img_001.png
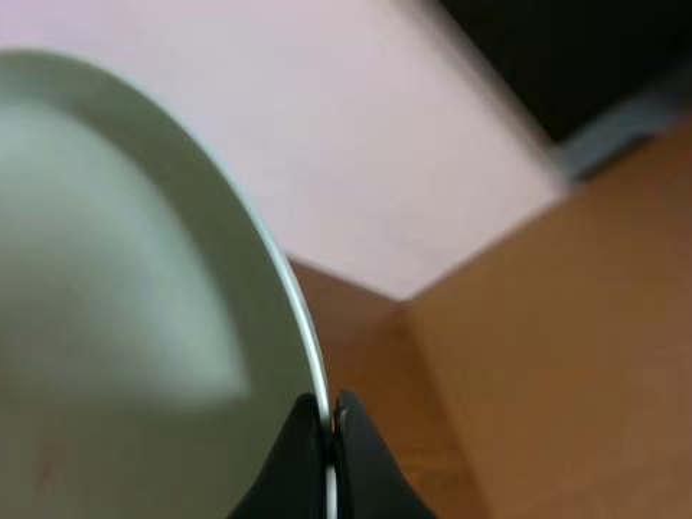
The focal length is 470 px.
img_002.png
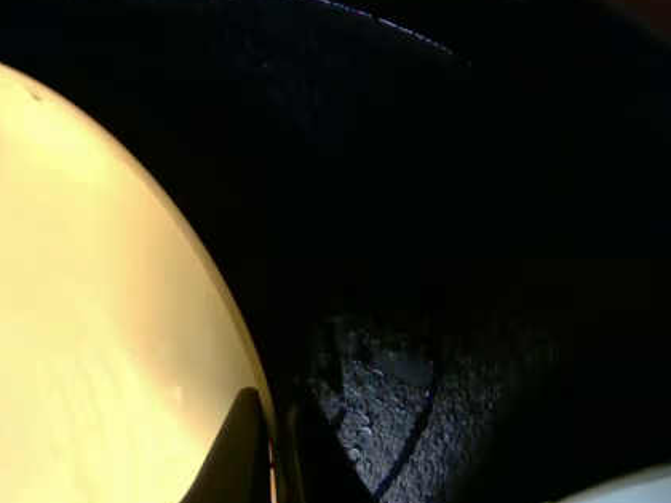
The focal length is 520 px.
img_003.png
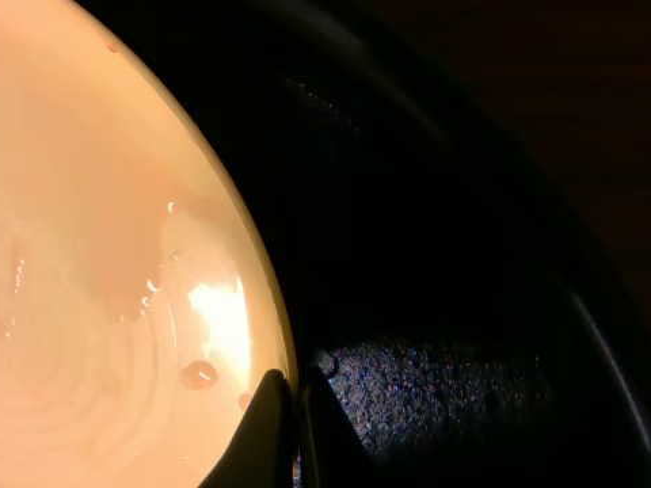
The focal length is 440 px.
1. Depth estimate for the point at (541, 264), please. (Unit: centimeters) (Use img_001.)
81 centimetres.
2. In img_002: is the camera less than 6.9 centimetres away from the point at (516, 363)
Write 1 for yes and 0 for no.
0
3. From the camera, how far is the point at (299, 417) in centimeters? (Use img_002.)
8 centimetres.
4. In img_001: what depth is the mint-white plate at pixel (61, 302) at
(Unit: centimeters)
11 centimetres.
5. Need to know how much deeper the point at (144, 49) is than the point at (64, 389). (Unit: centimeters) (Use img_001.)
31 centimetres.
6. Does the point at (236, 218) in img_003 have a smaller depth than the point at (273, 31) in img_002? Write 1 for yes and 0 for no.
1
